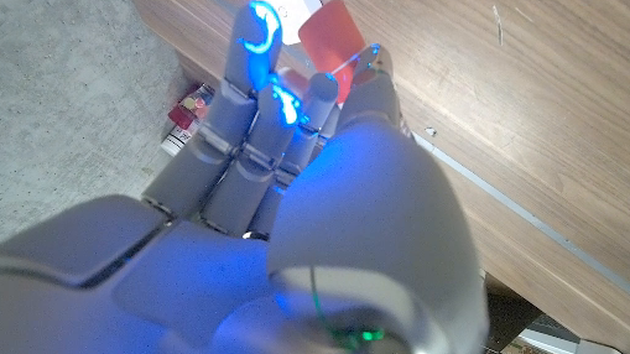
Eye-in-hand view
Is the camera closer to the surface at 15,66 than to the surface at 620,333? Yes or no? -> Yes
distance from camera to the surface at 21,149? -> 56.7 centimeters
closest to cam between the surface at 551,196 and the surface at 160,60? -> The surface at 551,196
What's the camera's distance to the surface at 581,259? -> 45.5 centimeters
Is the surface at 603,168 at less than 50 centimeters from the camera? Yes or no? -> Yes
